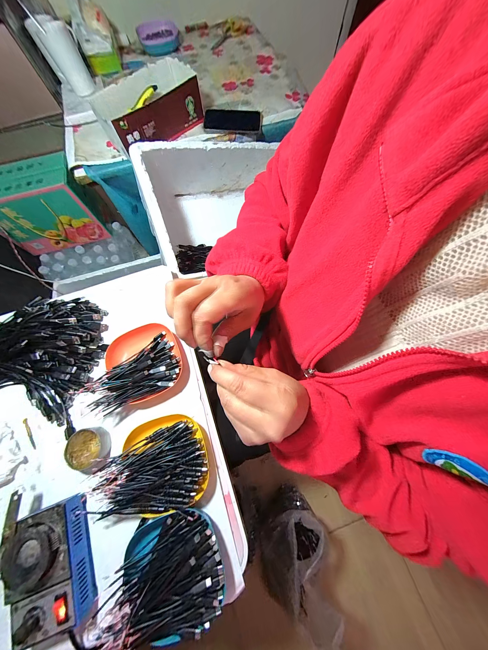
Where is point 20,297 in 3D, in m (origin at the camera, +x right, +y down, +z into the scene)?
(-0.763, -0.096, 0.710)

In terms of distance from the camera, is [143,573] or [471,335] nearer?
[471,335]

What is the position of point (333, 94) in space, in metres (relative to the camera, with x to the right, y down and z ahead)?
(0.075, -0.193, 0.173)

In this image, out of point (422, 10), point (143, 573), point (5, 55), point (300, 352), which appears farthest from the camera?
point (5, 55)

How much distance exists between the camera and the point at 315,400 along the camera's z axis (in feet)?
0.710

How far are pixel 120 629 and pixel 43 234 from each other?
3.475 feet

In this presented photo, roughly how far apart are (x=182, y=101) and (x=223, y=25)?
0.569m

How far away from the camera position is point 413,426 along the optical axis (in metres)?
0.190

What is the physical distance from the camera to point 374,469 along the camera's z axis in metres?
0.225

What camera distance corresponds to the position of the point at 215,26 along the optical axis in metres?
0.770

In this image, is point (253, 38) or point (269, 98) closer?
point (269, 98)

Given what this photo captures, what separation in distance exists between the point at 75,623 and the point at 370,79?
27.05 inches

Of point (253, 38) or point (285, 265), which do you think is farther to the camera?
point (253, 38)

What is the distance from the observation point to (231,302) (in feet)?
0.653

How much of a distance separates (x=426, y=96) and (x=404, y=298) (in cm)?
14.3

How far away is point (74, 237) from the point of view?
32.14 inches

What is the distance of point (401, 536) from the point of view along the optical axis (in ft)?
0.713

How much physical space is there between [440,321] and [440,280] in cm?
3.2

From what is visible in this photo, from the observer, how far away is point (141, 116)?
496mm

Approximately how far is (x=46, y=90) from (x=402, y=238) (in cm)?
101.7

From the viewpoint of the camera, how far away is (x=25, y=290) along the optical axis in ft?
2.369

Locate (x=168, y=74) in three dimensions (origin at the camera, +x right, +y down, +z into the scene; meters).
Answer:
(-0.203, -0.674, 0.558)

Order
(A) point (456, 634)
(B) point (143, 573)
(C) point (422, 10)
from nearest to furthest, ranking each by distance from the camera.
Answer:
1. (C) point (422, 10)
2. (B) point (143, 573)
3. (A) point (456, 634)
